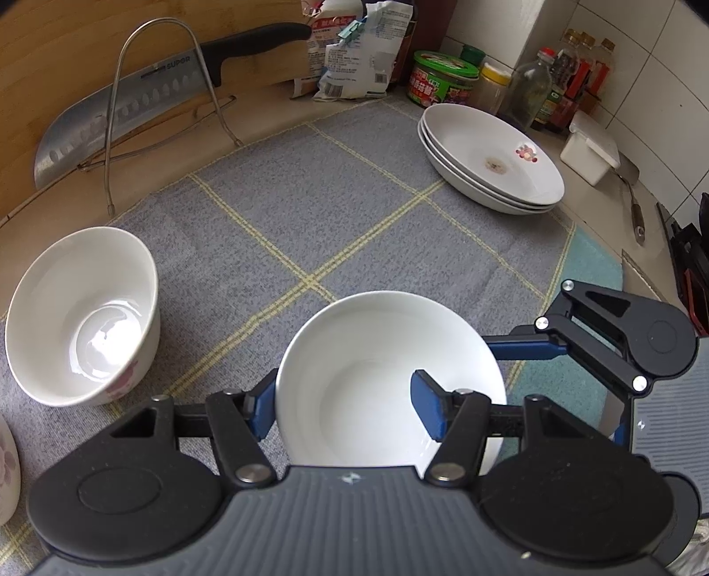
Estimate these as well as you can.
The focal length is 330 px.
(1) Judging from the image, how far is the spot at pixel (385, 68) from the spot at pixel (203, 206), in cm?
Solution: 31
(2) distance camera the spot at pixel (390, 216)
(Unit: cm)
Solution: 28
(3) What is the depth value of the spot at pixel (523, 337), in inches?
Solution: 6
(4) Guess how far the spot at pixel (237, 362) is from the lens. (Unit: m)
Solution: 0.18
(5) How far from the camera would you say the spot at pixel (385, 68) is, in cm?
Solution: 36
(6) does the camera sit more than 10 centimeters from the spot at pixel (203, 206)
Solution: yes
